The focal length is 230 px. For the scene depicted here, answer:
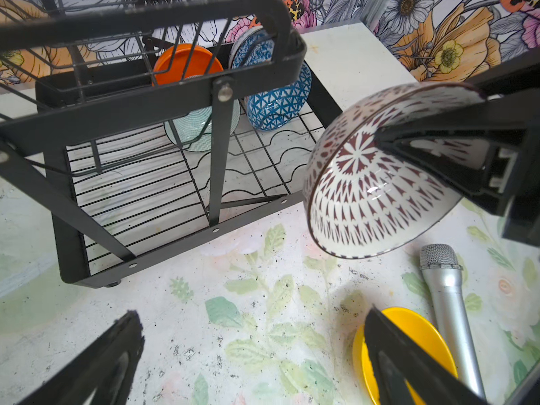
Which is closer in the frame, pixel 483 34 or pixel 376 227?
pixel 376 227

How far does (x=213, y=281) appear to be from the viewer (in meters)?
0.303

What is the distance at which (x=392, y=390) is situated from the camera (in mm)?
86

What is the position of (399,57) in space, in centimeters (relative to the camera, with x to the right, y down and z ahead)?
(36.2, -38.3, 65.5)

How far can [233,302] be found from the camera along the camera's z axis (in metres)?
0.299

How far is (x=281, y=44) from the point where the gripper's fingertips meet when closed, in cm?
12.2

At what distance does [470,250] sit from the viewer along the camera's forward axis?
410 millimetres

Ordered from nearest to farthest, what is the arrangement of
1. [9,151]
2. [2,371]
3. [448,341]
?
[9,151]
[2,371]
[448,341]

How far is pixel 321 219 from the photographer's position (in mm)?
171

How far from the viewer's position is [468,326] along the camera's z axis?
12.57 inches

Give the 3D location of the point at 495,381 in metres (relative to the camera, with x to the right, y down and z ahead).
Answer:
(0.303, 0.226, 0.339)

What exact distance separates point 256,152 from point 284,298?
21.6 centimetres

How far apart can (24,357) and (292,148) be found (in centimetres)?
42.4

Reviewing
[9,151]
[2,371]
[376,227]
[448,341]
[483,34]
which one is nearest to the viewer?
[9,151]

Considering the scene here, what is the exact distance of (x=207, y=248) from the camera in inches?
12.49

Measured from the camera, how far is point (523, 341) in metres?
0.369

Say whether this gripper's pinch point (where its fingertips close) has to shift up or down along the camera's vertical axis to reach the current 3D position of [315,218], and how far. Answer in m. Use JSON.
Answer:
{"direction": "up", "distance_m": 0.038}

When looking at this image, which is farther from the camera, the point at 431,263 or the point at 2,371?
the point at 431,263

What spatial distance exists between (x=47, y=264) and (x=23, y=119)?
0.924 feet

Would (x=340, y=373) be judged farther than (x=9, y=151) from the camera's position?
Yes

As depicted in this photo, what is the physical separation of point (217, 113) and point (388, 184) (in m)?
0.144

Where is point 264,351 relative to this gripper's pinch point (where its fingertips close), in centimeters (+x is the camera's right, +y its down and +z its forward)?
(-0.1, 12.4, 19.1)

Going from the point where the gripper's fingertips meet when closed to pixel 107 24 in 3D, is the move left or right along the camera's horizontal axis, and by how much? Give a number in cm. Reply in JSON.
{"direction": "left", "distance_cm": 4.5}

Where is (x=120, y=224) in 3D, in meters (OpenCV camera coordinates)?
(-0.207, 0.028, 0.302)

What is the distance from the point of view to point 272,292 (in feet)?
1.032

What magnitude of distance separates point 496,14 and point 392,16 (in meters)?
0.231

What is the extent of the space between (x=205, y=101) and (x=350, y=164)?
0.386 feet
